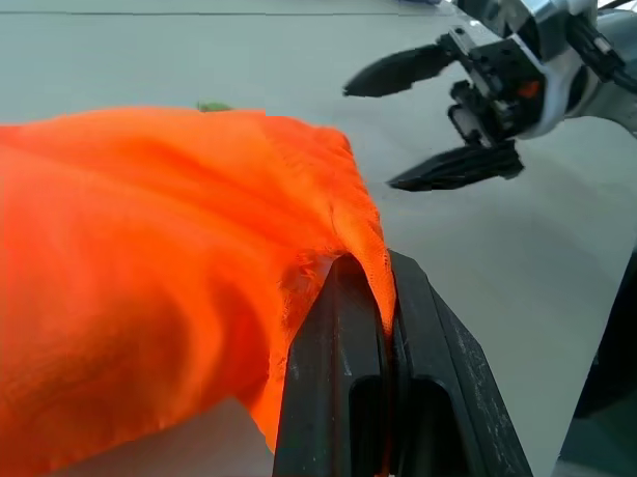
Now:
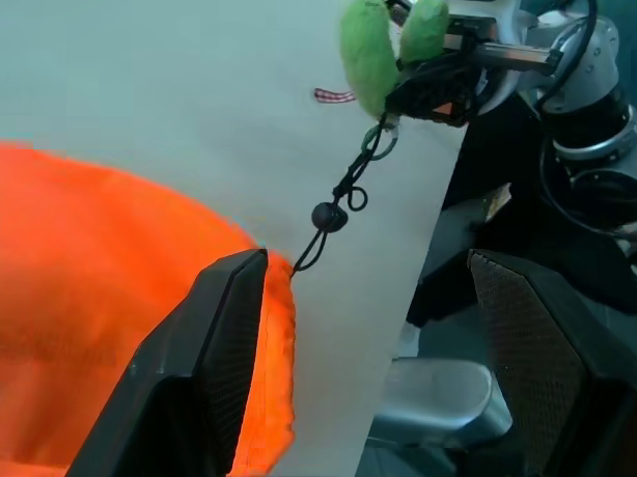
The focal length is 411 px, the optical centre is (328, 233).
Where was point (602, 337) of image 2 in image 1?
on the gripper
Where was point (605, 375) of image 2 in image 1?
on the gripper
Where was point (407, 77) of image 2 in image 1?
moved
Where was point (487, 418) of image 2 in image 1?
out of view
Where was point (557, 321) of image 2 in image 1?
on the gripper
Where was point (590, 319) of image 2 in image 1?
on the gripper
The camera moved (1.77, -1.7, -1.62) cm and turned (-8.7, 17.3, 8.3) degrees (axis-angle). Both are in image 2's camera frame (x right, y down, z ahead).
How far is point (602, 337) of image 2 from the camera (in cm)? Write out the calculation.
Match in image 1: it moves with the camera, so can't triangulate
Depth by eye ≈ 6.4 cm
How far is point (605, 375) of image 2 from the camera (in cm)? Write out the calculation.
Match in image 1: it moves with the camera, so can't triangulate
Depth by eye ≈ 5.8 cm
